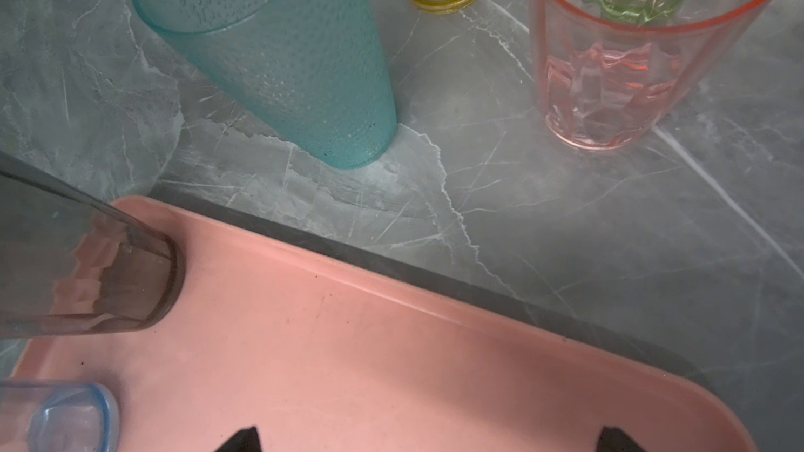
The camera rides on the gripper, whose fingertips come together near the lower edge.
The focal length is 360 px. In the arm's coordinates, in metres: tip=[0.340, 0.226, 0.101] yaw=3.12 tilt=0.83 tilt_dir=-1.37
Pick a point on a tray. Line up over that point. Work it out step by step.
Tray: pixel (428, 414)
Spot straight below the gripper: (462, 415)
Offset right in the picture ≈ -0.017 m
Offset up in the picture ≈ 0.000 m
Picture right, in the arm's axes = (cos(yaw), sin(yaw)) = (cos(3.12), sin(3.12)) = (-1.000, 0.022)
Picture up, in the arm's axes = (-sin(yaw), cos(yaw)) = (-0.022, -1.000)
Move = offset right × picture right + offset up × picture up = -0.017 × (-1.000, 0.022) + 0.000 × (-0.022, -1.000) = (0.017, 0.000) m
Target = tip + move = (0.340, 0.226) + (0.017, 0.000) = (0.357, 0.226) m
Length of the move = √(0.017² + 0.000²) = 0.017 m
Lined up before moving (within 0.02 m)? 0.017 < 0.02, so yes
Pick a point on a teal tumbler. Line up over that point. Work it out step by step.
Teal tumbler: pixel (295, 45)
Spot straight below the gripper: (462, 415)
Offset right in the picture ≈ -0.042 m
Offset up in the picture ≈ 0.120 m
Picture right, in the arm's axes = (cos(yaw), sin(yaw)) = (cos(3.12), sin(3.12)) = (-1.000, 0.022)
Picture up, in the arm's axes = (-sin(yaw), cos(yaw)) = (-0.022, -1.000)
Move = offset right × picture right + offset up × picture up = -0.042 × (-1.000, 0.022) + 0.120 × (-0.022, -1.000) = (0.039, -0.121) m
Target = tip + move = (0.340, 0.226) + (0.039, -0.121) = (0.379, 0.105) m
Length of the move = √(0.039² + (-0.121)²) = 0.127 m
Lined up before moving (within 0.02 m)? 0.127 ≥ 0.02, so no
